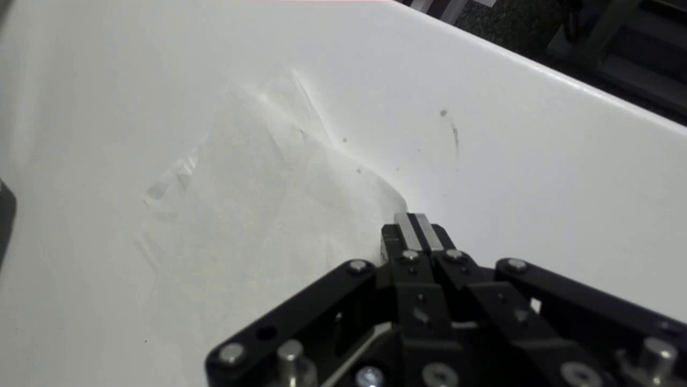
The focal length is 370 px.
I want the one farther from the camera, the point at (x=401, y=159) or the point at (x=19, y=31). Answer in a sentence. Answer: The point at (x=19, y=31) is further away.
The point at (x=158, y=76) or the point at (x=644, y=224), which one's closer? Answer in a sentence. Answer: The point at (x=644, y=224) is closest.
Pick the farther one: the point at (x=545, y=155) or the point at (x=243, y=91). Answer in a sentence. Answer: That would be the point at (x=243, y=91).
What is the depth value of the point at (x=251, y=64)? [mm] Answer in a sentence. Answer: It's 233 millimeters away.
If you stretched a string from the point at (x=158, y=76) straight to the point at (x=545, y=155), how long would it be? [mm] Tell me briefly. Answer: Around 255 millimeters, point to point.
